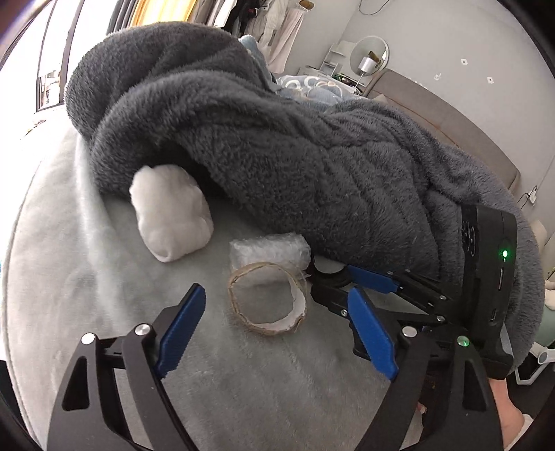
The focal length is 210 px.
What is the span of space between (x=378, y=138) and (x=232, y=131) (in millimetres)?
228

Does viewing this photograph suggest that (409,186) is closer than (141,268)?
No

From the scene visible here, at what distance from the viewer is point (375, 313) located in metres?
0.086

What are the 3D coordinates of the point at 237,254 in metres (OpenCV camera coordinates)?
(-0.027, 0.017, 0.150)

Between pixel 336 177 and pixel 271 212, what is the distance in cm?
7.7

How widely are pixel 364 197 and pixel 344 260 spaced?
0.070 m

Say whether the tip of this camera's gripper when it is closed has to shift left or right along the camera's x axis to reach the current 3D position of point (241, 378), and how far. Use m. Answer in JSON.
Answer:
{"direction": "left", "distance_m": 0.020}

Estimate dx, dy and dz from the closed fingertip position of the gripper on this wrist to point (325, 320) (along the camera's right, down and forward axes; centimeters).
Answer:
(4.1, 3.8, 2.9)

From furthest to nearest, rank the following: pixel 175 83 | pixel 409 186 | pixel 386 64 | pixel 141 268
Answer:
pixel 386 64, pixel 409 186, pixel 141 268, pixel 175 83

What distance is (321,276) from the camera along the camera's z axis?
0.631 ft

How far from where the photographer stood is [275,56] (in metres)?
1.411

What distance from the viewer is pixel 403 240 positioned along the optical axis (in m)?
0.210

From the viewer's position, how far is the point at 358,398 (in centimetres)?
11.2

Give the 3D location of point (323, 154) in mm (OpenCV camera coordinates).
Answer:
(49, -77, 207)

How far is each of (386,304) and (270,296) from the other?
13.3 centimetres

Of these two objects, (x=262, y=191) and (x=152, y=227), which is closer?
(x=152, y=227)

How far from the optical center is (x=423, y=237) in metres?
0.221

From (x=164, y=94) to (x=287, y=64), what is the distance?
2.321 metres

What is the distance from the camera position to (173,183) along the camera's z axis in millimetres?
138

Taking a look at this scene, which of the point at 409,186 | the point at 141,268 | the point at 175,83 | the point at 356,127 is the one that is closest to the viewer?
the point at 175,83

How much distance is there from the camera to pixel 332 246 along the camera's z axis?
201mm

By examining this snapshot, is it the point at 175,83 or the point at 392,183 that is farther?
the point at 392,183

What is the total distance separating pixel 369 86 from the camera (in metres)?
1.500

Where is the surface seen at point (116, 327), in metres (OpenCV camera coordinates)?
(-0.093, 0.057, 0.089)

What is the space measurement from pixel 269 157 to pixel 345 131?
0.512 ft

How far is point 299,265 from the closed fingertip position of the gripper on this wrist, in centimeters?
3.7

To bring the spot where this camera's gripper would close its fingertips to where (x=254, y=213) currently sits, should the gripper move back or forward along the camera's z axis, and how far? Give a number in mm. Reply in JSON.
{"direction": "forward", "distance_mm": 44}
